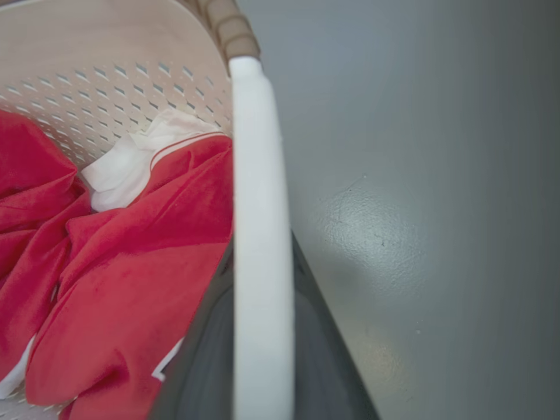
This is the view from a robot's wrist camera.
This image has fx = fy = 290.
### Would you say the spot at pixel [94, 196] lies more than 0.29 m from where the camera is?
No.

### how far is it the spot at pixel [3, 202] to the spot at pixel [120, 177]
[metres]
About 0.078 m.

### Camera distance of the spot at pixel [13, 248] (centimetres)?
About 17.8 cm.

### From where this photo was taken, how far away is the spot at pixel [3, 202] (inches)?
About 6.8 in.

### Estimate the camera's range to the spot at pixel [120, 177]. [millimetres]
About 206 mm.

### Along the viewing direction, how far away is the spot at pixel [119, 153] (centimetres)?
About 20.1 cm.

